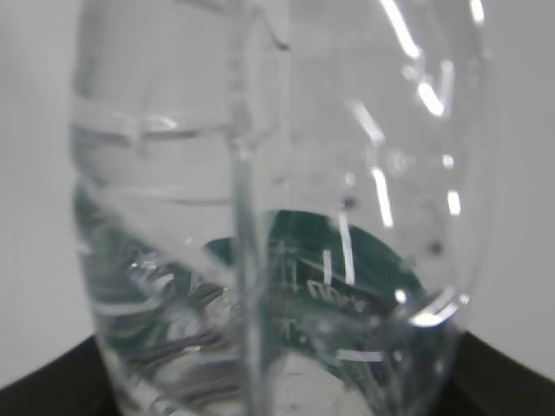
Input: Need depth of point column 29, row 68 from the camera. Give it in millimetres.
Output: Roughly 306 mm from the viewpoint.
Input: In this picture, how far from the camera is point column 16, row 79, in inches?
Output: 11.9 in.
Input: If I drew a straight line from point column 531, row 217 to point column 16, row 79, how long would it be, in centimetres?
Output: Straight line: 35.5 cm.
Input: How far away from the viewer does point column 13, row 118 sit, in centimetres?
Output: Roughly 30.3 cm.
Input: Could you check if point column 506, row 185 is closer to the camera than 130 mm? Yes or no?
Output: No
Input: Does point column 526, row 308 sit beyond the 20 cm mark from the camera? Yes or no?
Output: Yes
